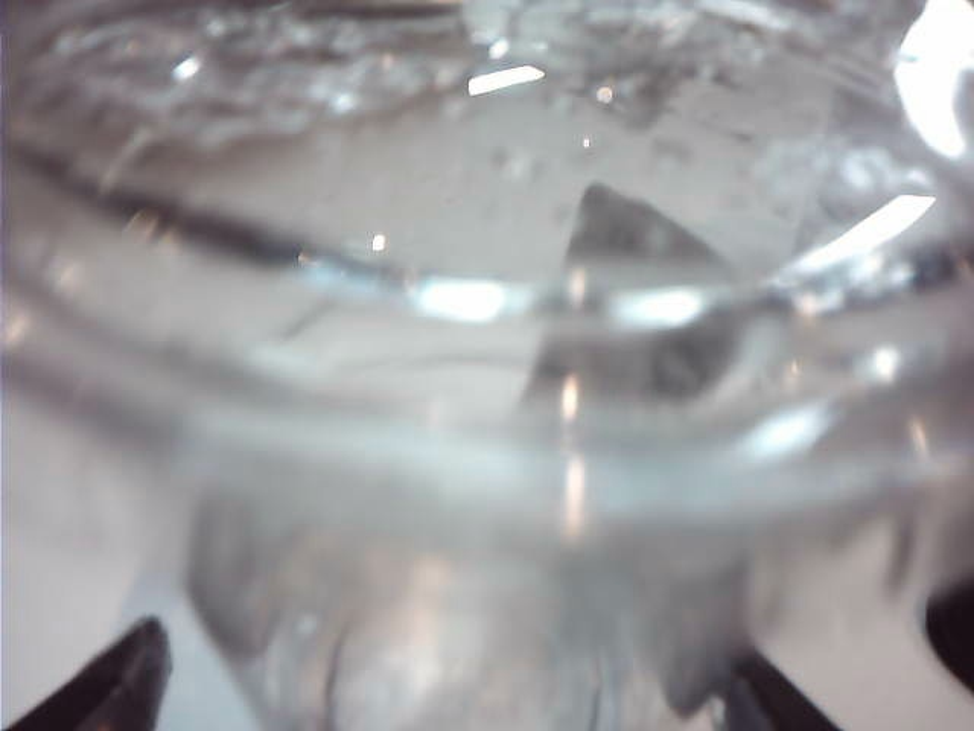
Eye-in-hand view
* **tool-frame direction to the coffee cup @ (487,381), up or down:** down
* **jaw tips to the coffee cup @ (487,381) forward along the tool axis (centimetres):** 13
